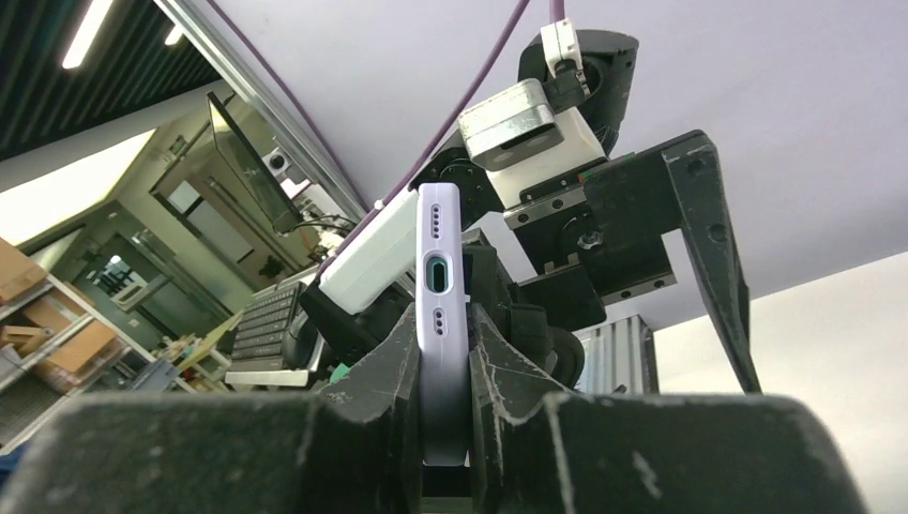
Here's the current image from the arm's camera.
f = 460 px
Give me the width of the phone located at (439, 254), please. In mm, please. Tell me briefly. Something like 11 mm.
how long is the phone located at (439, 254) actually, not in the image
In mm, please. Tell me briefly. It's 68 mm long.
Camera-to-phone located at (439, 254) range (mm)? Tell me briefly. Roughly 111 mm.
